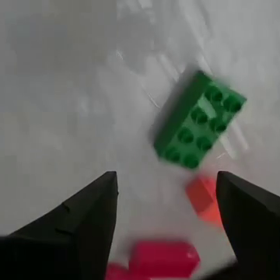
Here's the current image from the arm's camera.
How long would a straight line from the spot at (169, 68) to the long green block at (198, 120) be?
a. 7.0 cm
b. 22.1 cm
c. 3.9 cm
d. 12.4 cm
c
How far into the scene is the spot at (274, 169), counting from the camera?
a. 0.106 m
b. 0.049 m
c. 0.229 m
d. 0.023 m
c
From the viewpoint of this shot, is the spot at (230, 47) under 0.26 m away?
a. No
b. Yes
b
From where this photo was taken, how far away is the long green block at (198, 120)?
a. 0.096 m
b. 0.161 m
b
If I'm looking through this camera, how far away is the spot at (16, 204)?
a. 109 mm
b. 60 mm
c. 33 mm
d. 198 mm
d
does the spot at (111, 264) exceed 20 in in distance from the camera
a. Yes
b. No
b
